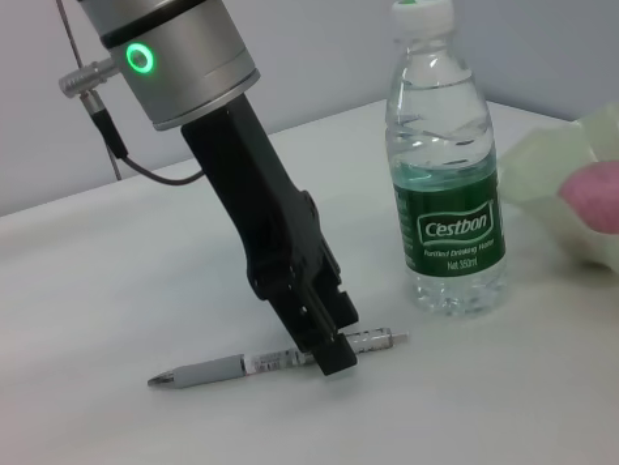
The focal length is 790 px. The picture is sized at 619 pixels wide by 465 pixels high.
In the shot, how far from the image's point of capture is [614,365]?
390mm

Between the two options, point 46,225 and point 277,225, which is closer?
point 277,225

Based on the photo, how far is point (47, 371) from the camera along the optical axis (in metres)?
0.499

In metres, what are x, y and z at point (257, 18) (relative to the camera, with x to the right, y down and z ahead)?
(-0.055, -0.230, 0.856)

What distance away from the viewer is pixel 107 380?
475mm

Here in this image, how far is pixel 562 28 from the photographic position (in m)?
0.704

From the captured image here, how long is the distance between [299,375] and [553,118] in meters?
0.441

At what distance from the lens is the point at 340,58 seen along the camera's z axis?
2.972 ft

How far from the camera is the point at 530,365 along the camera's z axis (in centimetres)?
40.4

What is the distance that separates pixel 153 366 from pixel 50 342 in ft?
0.311

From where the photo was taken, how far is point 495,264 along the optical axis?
44.8cm

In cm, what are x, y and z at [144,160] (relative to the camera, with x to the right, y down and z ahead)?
(-17.6, -7.7, 85.5)

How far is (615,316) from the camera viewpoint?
42.8cm

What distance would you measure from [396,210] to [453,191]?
7.98 inches

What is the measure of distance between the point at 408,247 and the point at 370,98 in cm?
50.9

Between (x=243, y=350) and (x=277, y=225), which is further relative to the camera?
(x=243, y=350)

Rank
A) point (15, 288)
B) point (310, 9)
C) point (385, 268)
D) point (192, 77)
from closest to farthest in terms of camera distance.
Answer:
point (192, 77), point (385, 268), point (15, 288), point (310, 9)

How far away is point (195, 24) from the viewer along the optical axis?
336 mm

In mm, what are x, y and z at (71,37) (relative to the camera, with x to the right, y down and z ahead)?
(-233, -192, 794)

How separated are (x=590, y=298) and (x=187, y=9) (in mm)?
275

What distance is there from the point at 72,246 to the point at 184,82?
0.389 metres

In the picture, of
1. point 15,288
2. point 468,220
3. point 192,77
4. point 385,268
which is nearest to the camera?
point 192,77
